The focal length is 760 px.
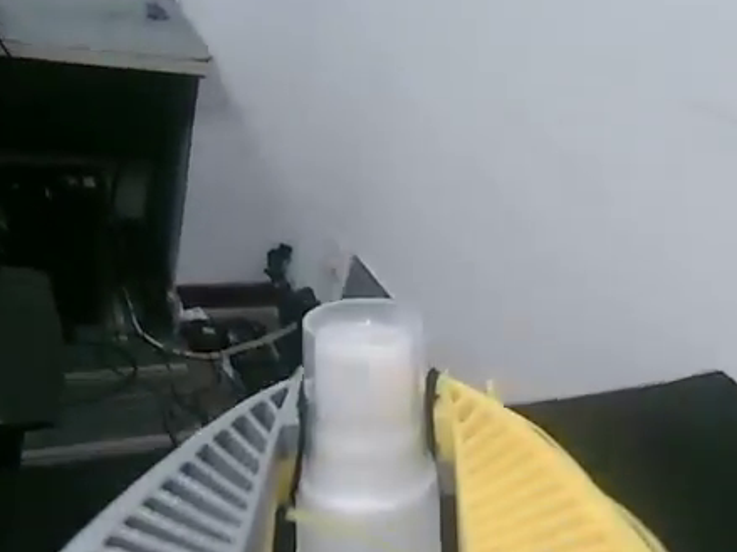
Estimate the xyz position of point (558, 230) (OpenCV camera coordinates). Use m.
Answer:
(0.266, -0.064, 1.059)

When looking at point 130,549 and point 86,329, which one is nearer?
point 130,549

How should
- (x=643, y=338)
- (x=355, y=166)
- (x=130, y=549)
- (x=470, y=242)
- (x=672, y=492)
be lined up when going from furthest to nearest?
1. (x=355, y=166)
2. (x=470, y=242)
3. (x=643, y=338)
4. (x=672, y=492)
5. (x=130, y=549)

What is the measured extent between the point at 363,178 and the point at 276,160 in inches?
16.29

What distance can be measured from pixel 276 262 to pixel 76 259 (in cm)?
49.5

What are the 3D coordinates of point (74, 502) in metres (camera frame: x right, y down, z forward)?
(-0.188, 0.145, 0.507)

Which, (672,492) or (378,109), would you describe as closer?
(672,492)

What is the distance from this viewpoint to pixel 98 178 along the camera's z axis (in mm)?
1868

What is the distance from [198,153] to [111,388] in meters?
0.608

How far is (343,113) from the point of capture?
68.47 inches

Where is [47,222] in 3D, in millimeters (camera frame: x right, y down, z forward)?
(-772, -131, 1882)

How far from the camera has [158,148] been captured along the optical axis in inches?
73.61

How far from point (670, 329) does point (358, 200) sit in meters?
0.916

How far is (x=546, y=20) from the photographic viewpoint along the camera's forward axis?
1086 mm

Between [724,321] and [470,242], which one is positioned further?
[470,242]

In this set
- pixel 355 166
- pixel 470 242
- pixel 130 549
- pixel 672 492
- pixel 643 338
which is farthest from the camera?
pixel 355 166

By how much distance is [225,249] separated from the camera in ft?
6.801

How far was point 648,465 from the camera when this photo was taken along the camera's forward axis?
0.689 meters

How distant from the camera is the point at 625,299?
3.068 feet

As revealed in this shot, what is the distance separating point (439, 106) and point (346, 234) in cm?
46.4

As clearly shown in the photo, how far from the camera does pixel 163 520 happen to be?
9.3 cm

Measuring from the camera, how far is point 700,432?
2.471ft

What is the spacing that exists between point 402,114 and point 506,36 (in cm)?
35.1
